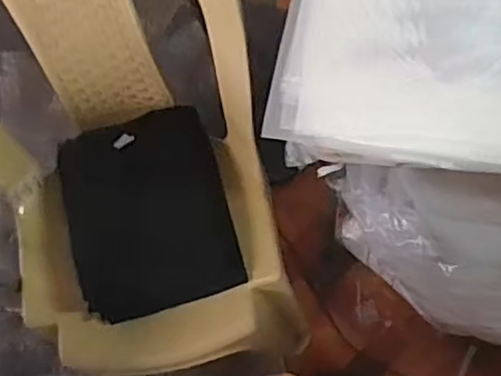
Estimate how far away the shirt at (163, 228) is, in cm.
92.4
